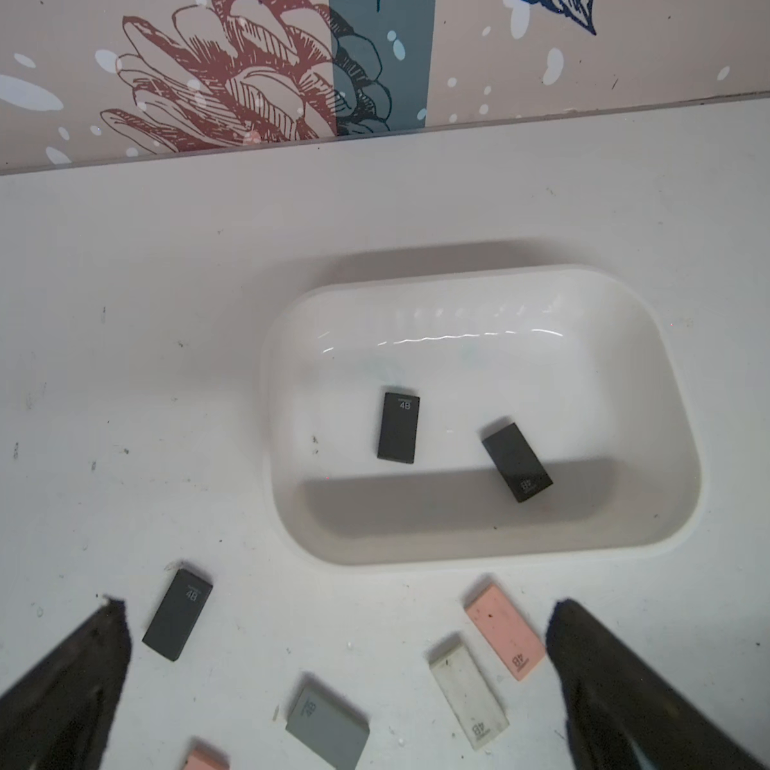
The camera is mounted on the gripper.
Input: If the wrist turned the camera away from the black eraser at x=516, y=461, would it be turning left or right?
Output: left
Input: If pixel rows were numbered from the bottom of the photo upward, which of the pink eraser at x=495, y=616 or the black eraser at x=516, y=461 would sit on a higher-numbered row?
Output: the black eraser
